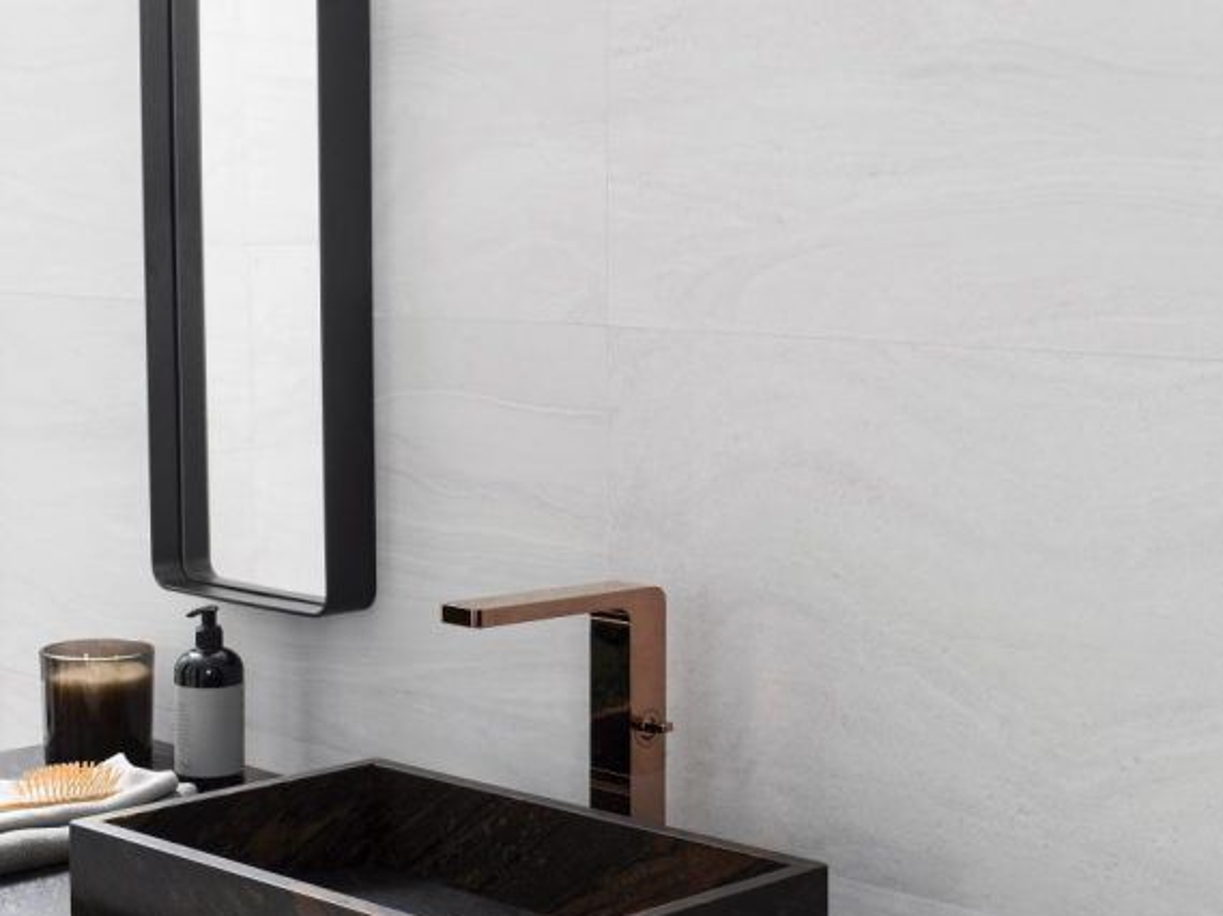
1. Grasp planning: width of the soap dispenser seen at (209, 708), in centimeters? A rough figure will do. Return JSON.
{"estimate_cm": 7}
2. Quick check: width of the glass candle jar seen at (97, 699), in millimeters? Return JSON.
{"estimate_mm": 114}
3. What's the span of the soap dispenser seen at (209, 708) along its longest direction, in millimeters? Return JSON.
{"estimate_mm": 191}
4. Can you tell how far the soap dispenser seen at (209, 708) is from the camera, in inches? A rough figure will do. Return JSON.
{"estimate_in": 131}
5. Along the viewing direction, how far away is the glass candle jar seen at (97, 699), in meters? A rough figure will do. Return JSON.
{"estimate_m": 3.38}
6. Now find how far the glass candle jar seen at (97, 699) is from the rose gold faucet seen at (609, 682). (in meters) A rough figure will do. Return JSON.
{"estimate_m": 0.68}
